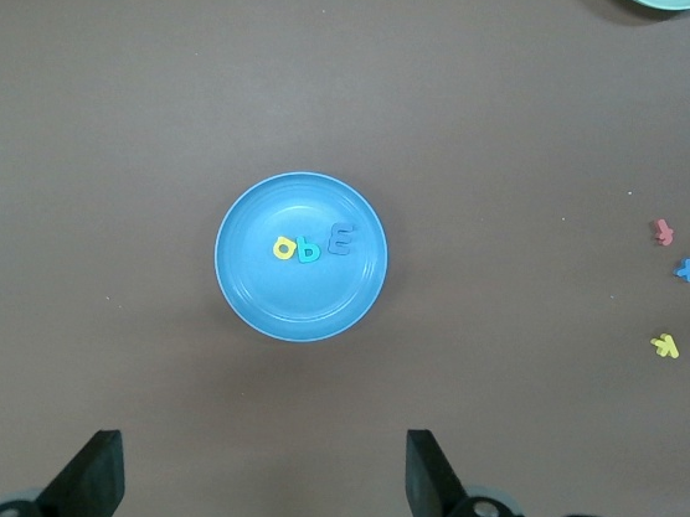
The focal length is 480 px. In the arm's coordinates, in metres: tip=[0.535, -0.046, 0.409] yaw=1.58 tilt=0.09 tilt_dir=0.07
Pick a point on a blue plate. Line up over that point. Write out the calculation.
Blue plate: at (299, 242)
Going straight down, the gripper lands at: (285, 249)
Offset right in the picture ≈ 0.017 m
Offset up in the picture ≈ 0.008 m
Picture right, in the arm's axes = (cos(yaw), sin(yaw)) = (cos(1.58), sin(1.58)) = (-0.009, 1.000)
Picture up, in the arm's axes = (-sin(yaw), cos(yaw)) = (-1.000, -0.009)
Move = offset right * picture right + offset up * picture up = 0.017 * (-0.009, 1.000) + 0.008 * (-1.000, -0.009) = (-0.008, 0.017) m
Target = tip + move = (0.535, -0.046) + (-0.008, 0.017) = (0.527, -0.029) m
Length of the move = sqrt((-0.008)^2 + 0.017^2) = 0.019 m
Lined up already (within 0.02 m)? 0.019 < 0.02, so yes
